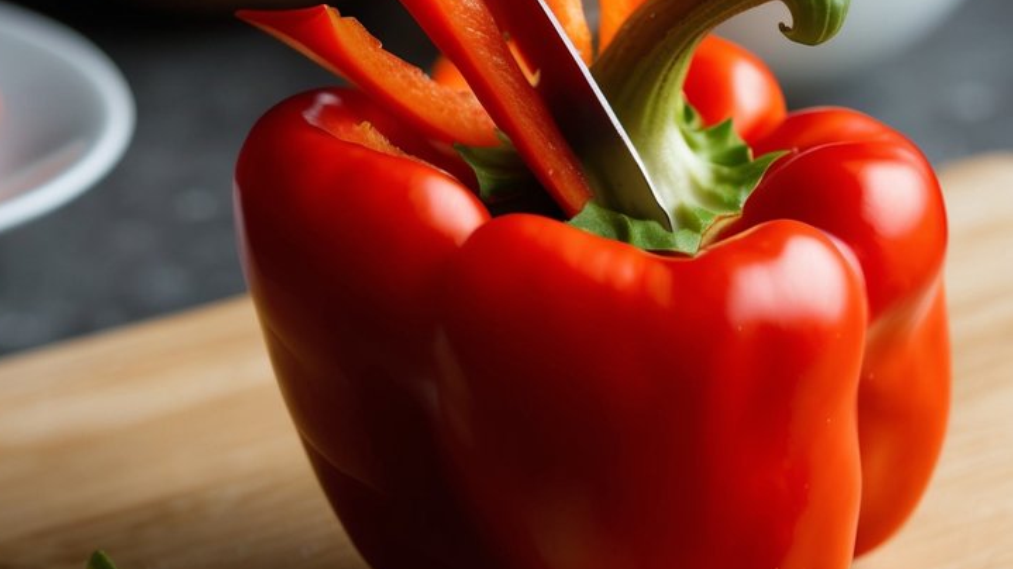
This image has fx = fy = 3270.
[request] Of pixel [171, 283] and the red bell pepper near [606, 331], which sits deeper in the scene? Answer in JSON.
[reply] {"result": "pixel [171, 283]"}
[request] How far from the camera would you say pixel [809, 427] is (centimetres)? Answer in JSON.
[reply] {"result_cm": 41.2}
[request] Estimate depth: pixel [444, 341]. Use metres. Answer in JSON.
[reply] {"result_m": 0.415}
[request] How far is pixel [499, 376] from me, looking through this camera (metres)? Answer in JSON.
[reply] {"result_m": 0.411}
